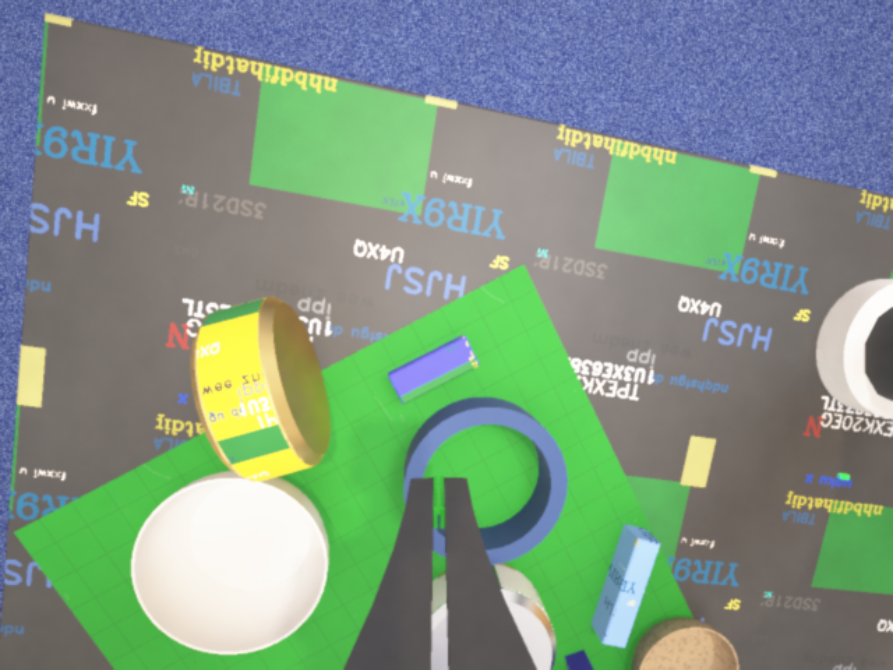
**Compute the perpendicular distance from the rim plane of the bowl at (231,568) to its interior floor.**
Roughly 3.1 centimetres.

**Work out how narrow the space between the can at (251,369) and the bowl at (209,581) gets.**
Roughly 0.8 centimetres.

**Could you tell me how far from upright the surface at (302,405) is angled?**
Roughly 0 degrees.

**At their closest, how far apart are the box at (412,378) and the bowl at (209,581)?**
Roughly 7.3 centimetres.

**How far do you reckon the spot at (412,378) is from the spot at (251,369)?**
Roughly 9.9 centimetres.

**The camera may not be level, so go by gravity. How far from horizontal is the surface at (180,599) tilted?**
Roughly 66 degrees.

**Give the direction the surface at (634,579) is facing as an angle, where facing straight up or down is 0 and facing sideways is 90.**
Roughly 1 degree.

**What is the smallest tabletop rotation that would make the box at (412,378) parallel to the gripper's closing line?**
Roughly 26 degrees.

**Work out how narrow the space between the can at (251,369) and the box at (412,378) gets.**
Roughly 3.7 centimetres.

